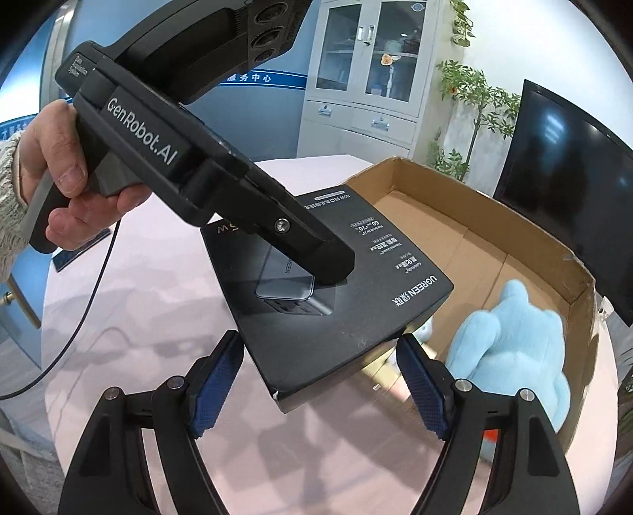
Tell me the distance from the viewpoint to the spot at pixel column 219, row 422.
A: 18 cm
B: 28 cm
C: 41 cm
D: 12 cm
A
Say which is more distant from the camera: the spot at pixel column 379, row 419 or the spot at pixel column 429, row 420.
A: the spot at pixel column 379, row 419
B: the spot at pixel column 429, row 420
A
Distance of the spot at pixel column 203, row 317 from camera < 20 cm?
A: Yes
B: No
B
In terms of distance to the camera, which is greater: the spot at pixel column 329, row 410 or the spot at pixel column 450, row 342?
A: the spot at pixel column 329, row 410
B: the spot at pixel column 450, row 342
B
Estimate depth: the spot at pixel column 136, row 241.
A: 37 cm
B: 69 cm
A
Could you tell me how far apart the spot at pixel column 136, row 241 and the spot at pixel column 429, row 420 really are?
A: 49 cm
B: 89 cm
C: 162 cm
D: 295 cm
A
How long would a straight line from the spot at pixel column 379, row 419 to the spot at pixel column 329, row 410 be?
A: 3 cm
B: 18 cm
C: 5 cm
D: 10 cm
C
